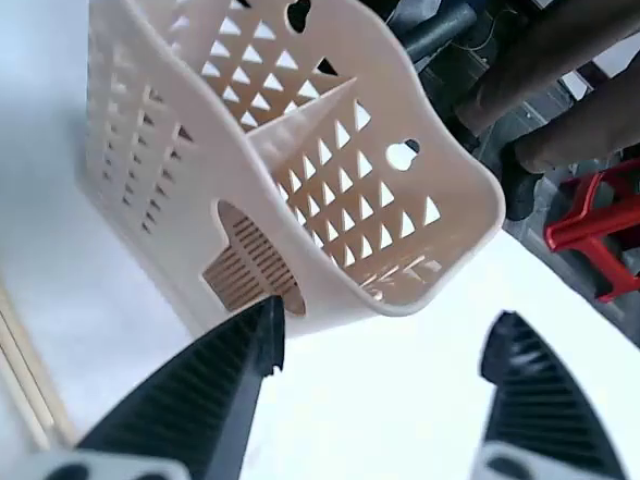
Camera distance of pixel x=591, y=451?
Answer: The camera is 0.083 m from pixel x=591, y=451.
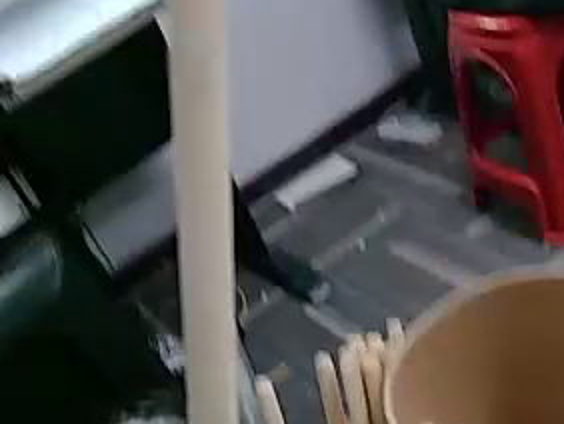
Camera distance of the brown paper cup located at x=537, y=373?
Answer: The camera is 0.310 m from the brown paper cup located at x=537, y=373.
